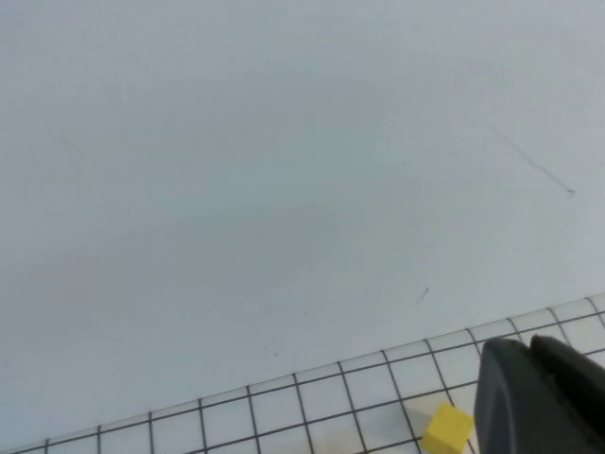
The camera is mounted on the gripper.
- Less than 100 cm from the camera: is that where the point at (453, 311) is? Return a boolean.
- True
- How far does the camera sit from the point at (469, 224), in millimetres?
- The camera is 517 mm from the point at (469, 224).
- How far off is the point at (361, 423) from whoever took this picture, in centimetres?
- Looks like 58.3 cm.
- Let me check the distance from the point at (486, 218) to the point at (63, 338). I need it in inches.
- Roughly 15.1 in in a straight line.
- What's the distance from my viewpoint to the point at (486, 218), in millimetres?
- 517 mm or so.
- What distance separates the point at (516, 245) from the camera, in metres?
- Depth: 0.561 m.
